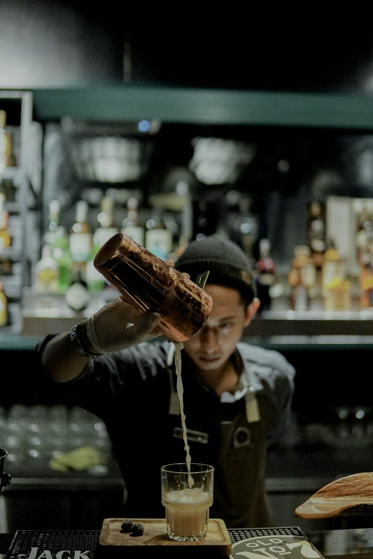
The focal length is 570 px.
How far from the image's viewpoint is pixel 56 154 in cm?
316

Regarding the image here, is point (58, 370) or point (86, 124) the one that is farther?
point (86, 124)

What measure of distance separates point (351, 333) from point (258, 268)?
2.22ft

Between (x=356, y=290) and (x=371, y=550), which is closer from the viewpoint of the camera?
(x=371, y=550)

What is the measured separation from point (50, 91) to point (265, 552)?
2.22 m

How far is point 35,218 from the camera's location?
3.07 metres

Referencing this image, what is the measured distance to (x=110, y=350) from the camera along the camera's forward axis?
1.31m

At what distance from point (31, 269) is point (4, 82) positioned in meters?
0.92

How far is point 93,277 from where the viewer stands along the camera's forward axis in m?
2.85

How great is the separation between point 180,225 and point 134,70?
90 centimetres

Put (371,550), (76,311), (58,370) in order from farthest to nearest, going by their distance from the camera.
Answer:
(76,311) > (58,370) > (371,550)

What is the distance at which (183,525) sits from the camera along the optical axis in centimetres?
109

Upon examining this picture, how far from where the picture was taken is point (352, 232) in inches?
126

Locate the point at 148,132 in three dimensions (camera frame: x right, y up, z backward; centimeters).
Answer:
(-21, 82, -319)

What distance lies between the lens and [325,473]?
2.66 m

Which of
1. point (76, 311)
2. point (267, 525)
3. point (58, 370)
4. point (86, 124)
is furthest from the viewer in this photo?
point (86, 124)

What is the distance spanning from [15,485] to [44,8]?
213 centimetres

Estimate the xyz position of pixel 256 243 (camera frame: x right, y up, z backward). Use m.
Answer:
(0.38, 0.20, -3.15)

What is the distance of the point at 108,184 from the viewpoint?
3.18 metres

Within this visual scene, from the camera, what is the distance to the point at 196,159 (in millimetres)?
3217

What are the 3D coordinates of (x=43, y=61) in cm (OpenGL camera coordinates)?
(-64, 98, -257)

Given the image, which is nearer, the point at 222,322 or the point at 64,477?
the point at 222,322

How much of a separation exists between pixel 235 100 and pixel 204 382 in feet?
4.87
